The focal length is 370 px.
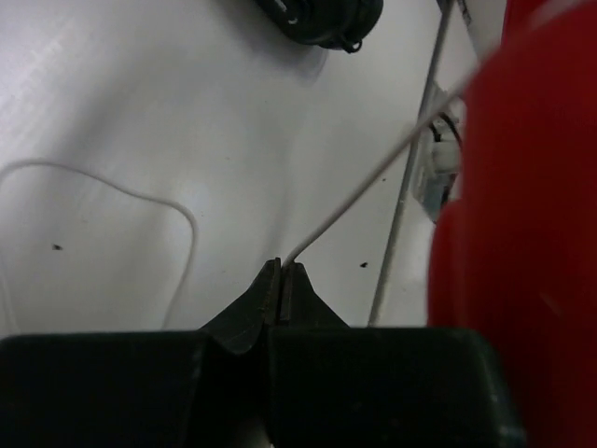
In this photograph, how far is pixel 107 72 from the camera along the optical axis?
206 millimetres

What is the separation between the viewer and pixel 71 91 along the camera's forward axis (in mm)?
192

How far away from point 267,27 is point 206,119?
0.107 metres

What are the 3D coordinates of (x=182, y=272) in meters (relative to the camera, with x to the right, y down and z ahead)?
(-0.078, 0.031, 0.239)

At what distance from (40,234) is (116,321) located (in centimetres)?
6.2

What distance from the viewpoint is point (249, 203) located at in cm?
28.3

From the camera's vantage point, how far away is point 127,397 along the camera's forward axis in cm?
3.1

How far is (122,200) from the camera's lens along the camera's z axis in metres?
0.211

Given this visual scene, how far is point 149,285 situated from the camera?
222 millimetres

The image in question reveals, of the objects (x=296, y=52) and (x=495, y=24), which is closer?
(x=296, y=52)

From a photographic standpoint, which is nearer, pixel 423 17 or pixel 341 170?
pixel 341 170

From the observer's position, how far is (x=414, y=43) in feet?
1.718

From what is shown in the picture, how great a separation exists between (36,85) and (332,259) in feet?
0.868

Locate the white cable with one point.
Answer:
(373, 177)

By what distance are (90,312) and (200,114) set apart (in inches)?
5.61

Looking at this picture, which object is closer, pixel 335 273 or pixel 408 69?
pixel 335 273

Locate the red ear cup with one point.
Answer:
(532, 205)

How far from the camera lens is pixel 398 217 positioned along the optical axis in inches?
18.37

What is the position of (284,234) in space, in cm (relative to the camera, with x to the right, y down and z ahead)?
(-1.5, 0.9, 31.1)
